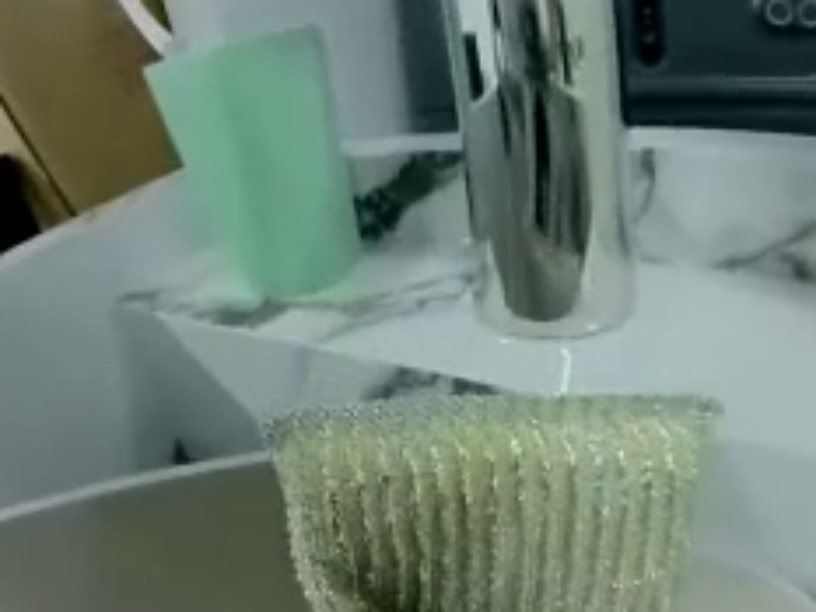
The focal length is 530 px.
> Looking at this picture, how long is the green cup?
Approximately 92 mm
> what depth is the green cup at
Approximately 170 mm
